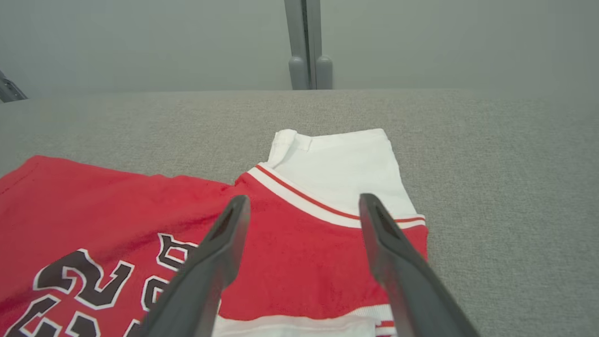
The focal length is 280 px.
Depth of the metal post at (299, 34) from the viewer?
688 millimetres.
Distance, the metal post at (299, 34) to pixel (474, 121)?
498 millimetres.
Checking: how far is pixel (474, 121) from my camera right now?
320 millimetres.
